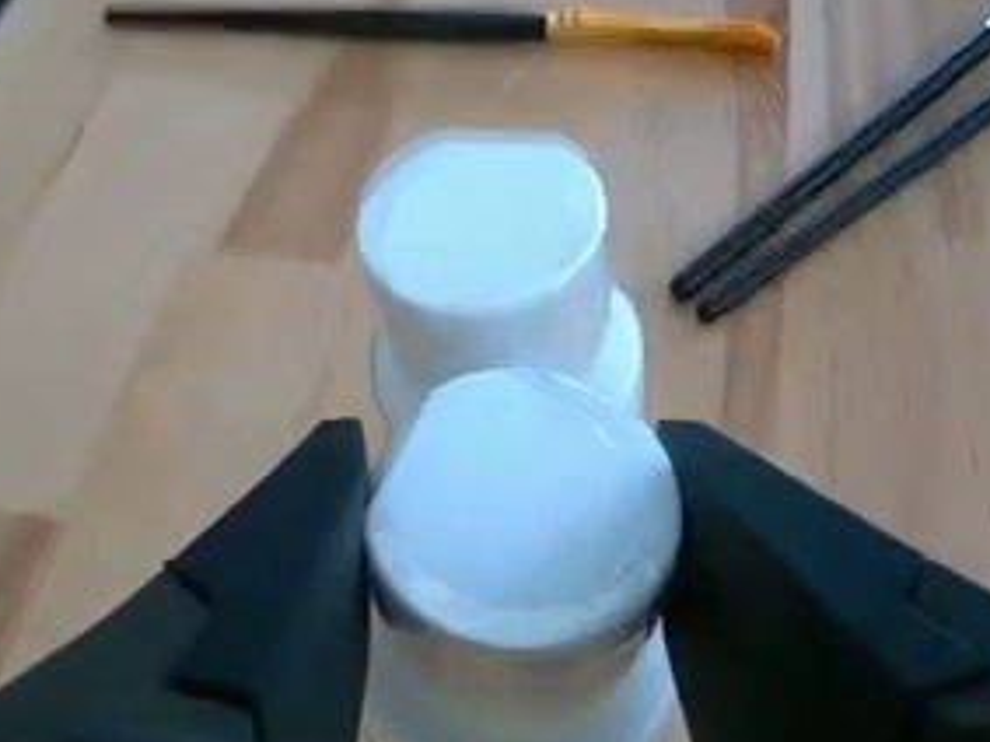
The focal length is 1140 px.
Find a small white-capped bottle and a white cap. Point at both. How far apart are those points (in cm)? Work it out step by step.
Small white-capped bottle: at (526, 491), depth ~ 9.5 cm
White cap: at (481, 232), depth ~ 11.8 cm
Offset in the image plane ~ 2.2 cm
Depth offset = 11.8 - 9.5 = 2.3 cm
Distance = sqrt(offset in the image plane**2 + depth offset**2) = sqrt(2.2**2 + 2.3**2) = 3.2 cm
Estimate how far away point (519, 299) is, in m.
0.113
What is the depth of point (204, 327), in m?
0.246
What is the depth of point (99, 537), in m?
0.216
